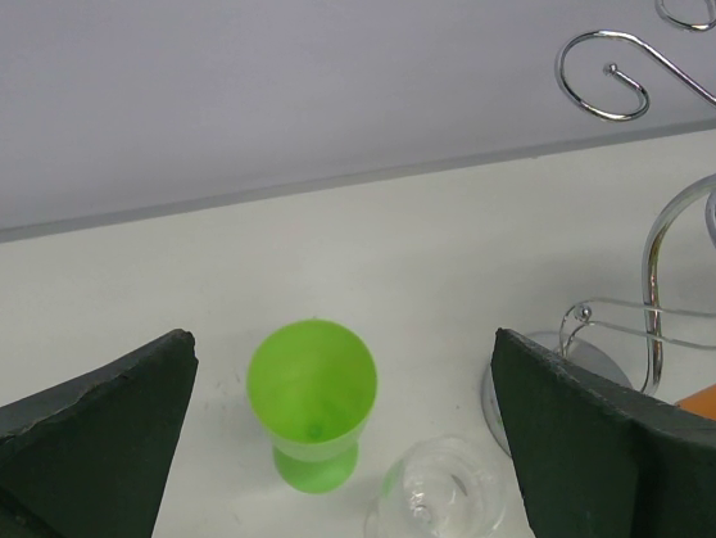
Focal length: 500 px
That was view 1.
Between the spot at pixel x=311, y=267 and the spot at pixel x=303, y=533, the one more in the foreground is the spot at pixel x=303, y=533.
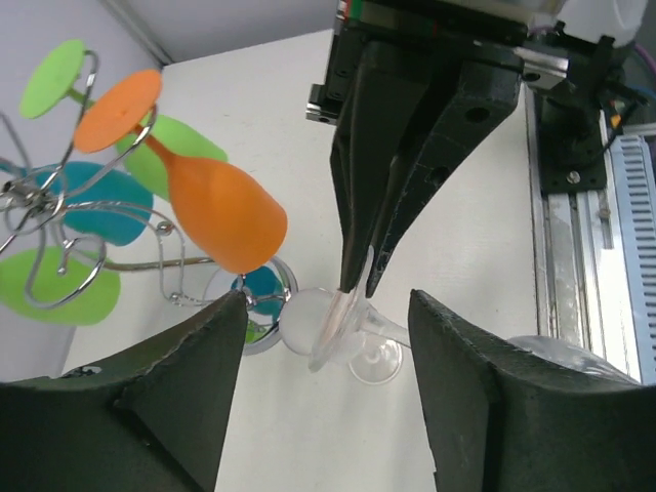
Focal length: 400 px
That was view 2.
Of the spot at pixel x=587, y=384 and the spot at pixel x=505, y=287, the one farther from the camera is the spot at pixel x=505, y=287.
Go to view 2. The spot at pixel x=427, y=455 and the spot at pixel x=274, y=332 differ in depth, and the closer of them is the spot at pixel x=427, y=455.
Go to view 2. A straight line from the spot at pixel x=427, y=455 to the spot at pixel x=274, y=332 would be 9.3 inches long.
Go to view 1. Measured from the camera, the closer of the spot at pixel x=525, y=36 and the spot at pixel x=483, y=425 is the spot at pixel x=483, y=425.
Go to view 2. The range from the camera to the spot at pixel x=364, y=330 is 7.9 inches.
